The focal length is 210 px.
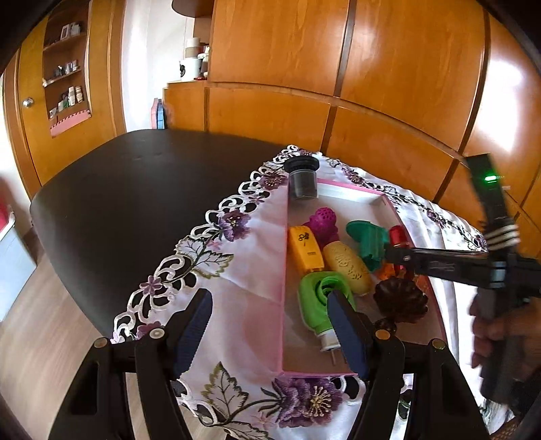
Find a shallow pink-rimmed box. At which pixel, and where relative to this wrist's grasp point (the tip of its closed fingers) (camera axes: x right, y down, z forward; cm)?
(321, 362), offset (4.8, 7.9, 3.0)

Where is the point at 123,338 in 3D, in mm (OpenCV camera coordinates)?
(-147, 103, 153)

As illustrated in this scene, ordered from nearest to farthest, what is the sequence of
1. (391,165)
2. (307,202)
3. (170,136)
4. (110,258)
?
1. (110,258)
2. (307,202)
3. (391,165)
4. (170,136)

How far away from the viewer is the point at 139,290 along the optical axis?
195 millimetres

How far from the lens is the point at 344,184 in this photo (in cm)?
34.6

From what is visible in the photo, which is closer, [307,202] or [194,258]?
[194,258]

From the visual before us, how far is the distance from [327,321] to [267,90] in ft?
1.871

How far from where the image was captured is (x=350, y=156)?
51.6 cm

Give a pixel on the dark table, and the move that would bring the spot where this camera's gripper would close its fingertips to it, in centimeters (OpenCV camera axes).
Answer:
(135, 189), offset (-25.8, -12.6, 20.7)

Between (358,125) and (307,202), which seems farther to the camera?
(358,125)

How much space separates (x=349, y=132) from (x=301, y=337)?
50.9 cm

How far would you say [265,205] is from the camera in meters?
0.323

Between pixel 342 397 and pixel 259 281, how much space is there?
151mm

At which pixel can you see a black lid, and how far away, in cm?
[301,163], 29.9 cm

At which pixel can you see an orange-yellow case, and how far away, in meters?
(303, 248), 0.221 meters

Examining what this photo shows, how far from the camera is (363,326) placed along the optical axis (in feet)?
0.256

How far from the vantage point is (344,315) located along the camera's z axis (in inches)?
3.47

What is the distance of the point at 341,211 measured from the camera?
328 millimetres

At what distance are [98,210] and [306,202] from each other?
1.248ft

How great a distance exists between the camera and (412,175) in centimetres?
47.0

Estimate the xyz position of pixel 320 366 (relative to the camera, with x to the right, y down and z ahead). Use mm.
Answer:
(47, 117, 158)

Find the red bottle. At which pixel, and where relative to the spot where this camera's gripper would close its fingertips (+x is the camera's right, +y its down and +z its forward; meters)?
(398, 234), offset (0.152, -0.038, 0.079)
